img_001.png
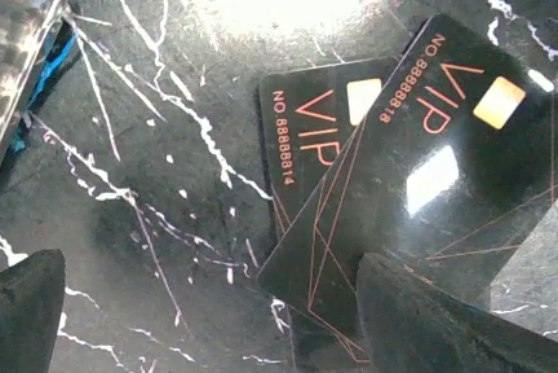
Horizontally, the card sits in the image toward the right.
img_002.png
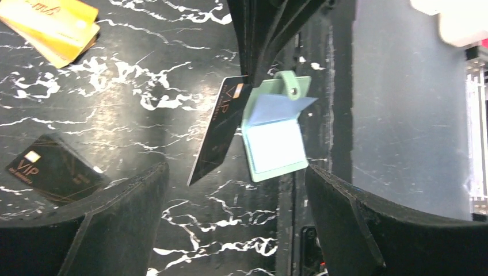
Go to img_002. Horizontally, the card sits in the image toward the left.
